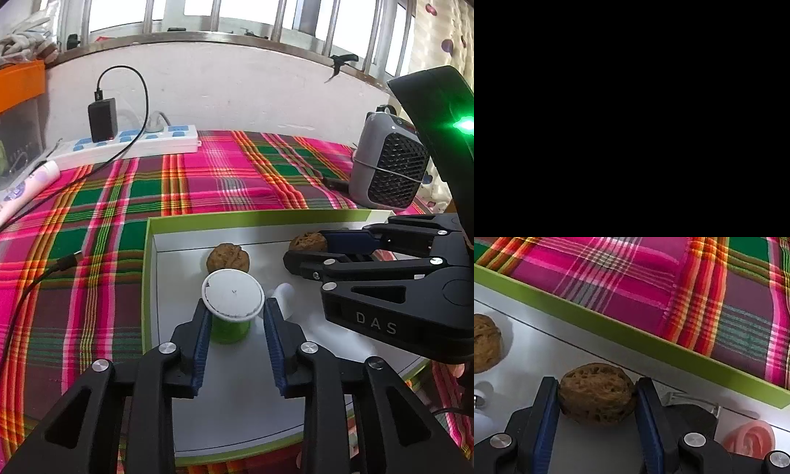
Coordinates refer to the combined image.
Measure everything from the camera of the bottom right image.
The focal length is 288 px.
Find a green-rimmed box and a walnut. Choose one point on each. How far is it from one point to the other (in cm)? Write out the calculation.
Green-rimmed box: at (596, 318), depth ≈ 11.7 cm
Walnut: at (597, 394), depth ≈ 10.3 cm
Difference across the image ≈ 2.8 cm
Depth difference = 11.7 - 10.3 = 1.4 cm
Straight-line distance = sqrt(difference across the image^2 + depth difference^2) = sqrt(2.8^2 + 1.4^2) = 3.1 cm
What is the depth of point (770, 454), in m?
0.065
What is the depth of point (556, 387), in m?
0.109
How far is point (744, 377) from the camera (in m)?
0.102
